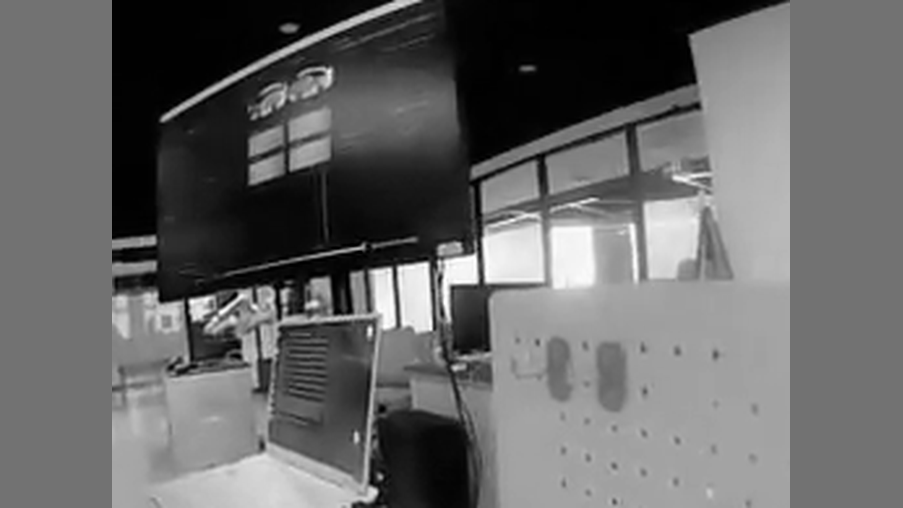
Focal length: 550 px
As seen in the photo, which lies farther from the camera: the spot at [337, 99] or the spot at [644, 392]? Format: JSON {"value": "spot at [337, 99]"}
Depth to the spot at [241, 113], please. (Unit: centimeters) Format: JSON {"value_cm": 79.8}
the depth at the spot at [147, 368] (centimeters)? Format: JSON {"value_cm": 486.4}
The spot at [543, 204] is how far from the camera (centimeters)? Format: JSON {"value_cm": 477.9}
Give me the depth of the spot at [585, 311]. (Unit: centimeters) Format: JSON {"value_cm": 35.1}
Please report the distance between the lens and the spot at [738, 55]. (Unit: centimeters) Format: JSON {"value_cm": 252.9}
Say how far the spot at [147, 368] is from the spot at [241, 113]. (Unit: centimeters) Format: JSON {"value_cm": 506.0}
